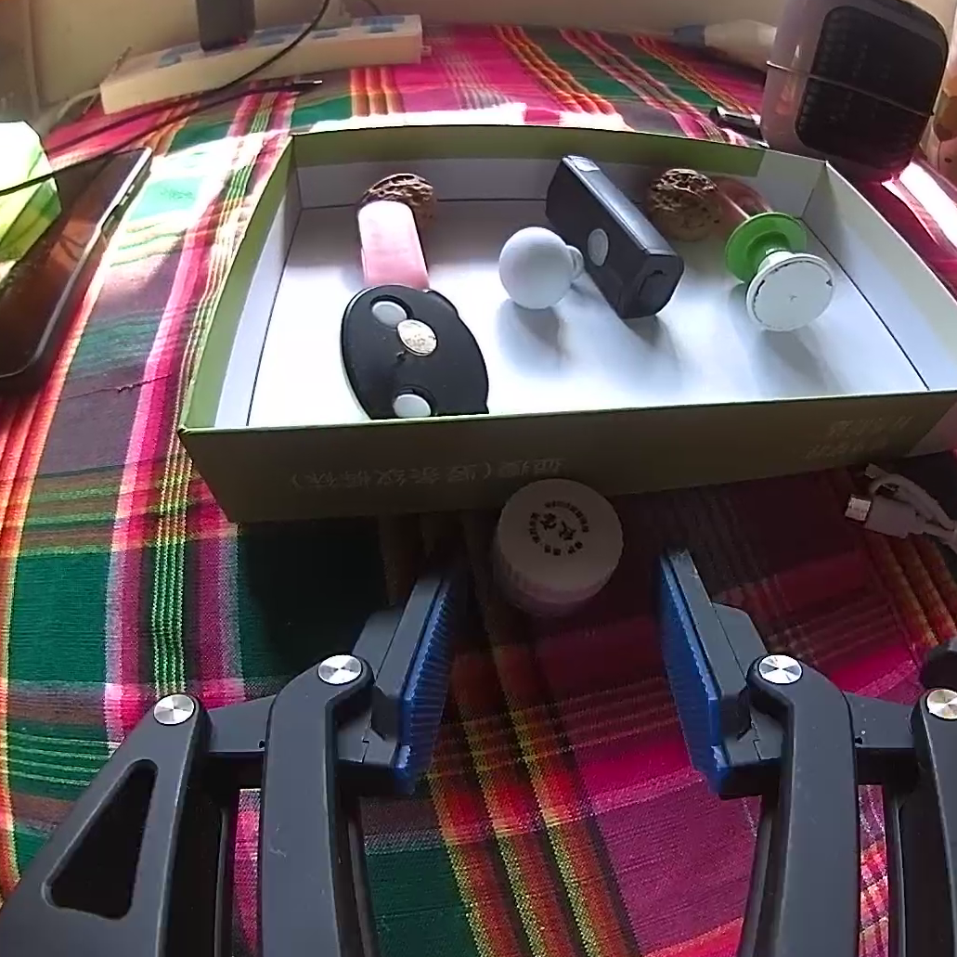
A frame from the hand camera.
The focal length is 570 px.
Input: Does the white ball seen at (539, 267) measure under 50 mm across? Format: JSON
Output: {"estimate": true}
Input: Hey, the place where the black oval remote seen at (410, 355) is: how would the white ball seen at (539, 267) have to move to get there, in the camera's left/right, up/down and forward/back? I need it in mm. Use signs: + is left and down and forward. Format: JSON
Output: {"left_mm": 31, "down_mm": 30, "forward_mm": -33}
